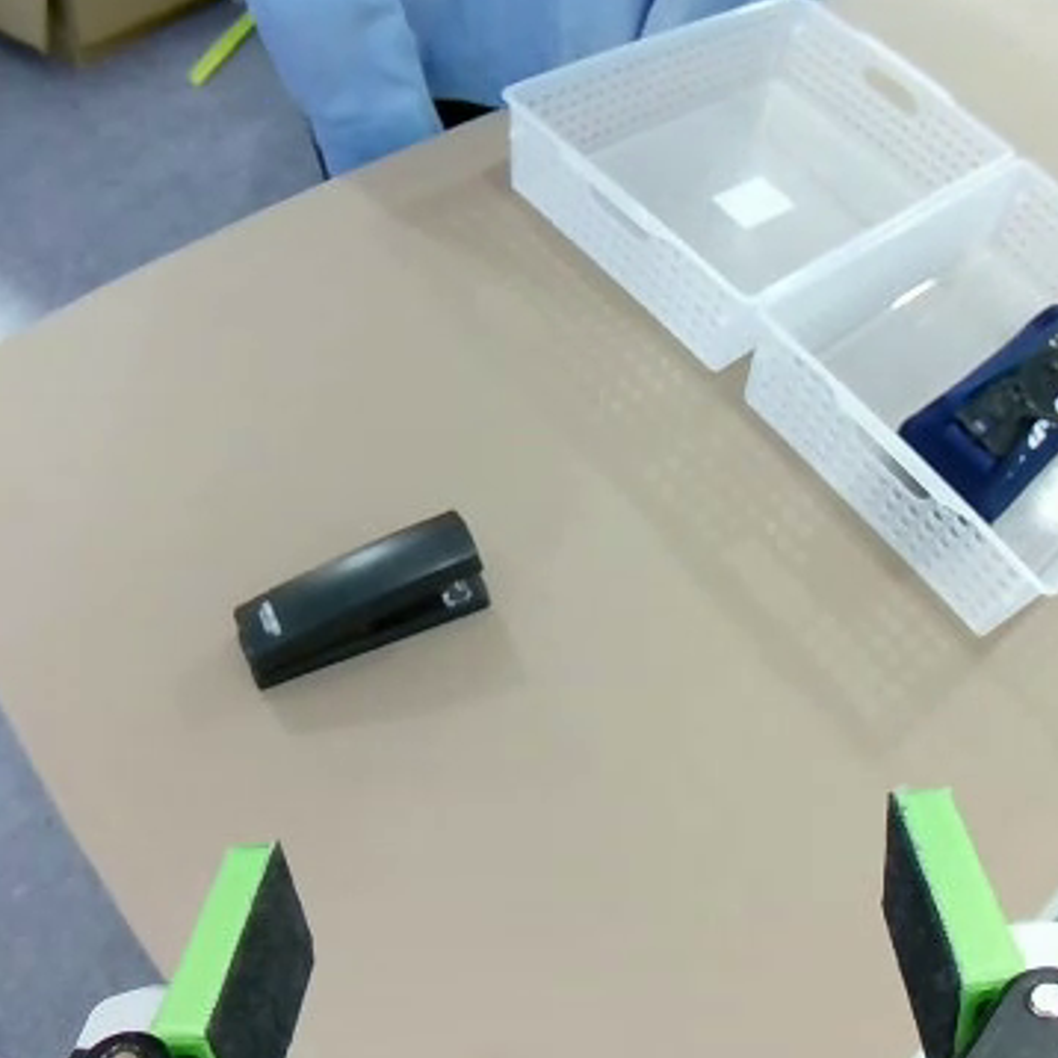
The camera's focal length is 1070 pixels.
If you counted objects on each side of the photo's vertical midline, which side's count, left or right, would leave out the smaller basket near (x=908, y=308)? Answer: Left.
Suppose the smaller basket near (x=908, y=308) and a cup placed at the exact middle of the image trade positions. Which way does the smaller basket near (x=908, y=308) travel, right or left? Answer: Left.
